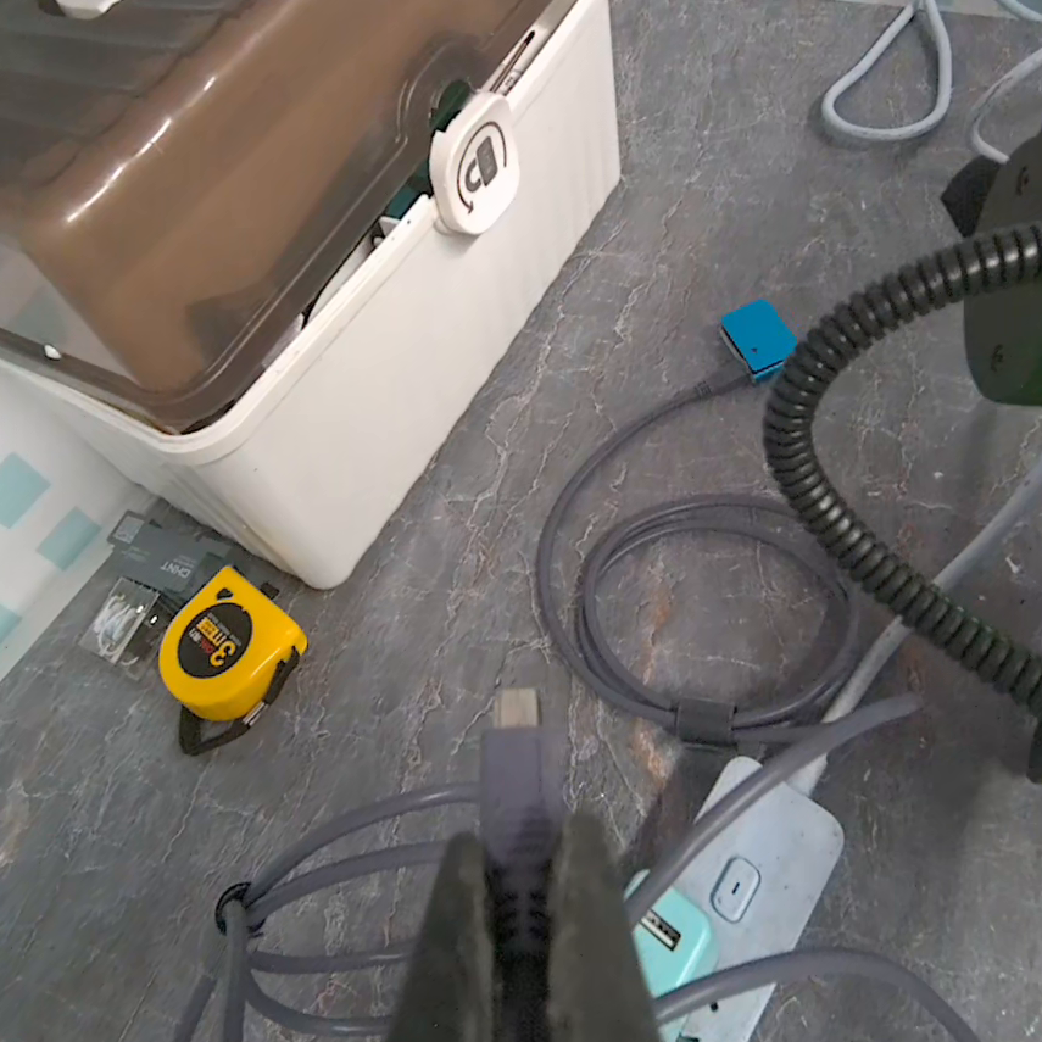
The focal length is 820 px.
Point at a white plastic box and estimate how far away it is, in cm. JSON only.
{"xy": [297, 471], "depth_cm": 33.3}
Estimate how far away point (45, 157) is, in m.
0.249
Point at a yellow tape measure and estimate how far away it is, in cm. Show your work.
Location: (232, 644)
Endpoints: (171, 625), (262, 707)
Size in the image = √((262 - 171)² + (707 - 625)²) = 122 px
True size ≈ 5.8 cm
Distance = focal length × true size / size in the image = 820 × 5.8 / 122 = 39.0 cm
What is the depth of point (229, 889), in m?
0.325
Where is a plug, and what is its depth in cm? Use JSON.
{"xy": [761, 339], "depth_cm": 42.0}
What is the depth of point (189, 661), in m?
0.364
